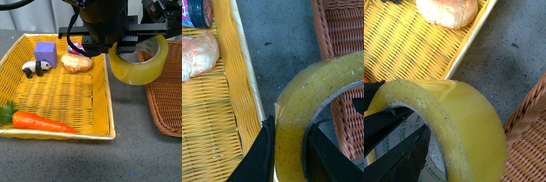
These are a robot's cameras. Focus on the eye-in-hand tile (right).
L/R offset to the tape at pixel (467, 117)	Left: 0.014 meters
